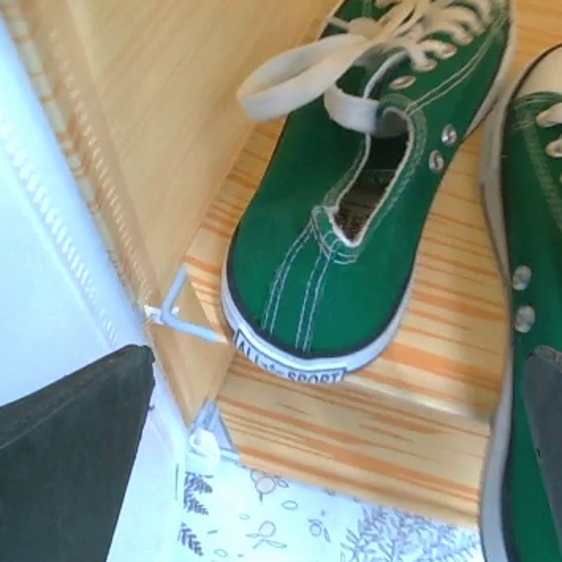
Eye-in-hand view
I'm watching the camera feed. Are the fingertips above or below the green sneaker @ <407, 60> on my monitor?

The fingertips appear below the green sneaker @ <407, 60> in the picture.

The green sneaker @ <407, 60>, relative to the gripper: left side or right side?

right

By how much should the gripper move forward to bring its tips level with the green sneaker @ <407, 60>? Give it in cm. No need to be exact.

I'd say 13 cm.

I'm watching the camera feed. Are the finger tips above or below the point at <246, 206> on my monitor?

The finger tips appear below the point at <246, 206> in the image.

